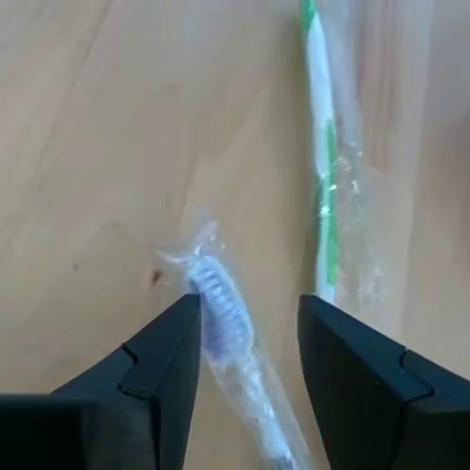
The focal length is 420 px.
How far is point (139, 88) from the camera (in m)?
0.146
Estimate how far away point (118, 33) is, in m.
0.147
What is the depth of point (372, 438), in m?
0.067
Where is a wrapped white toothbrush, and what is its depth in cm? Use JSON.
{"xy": [226, 342], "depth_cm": 13.3}
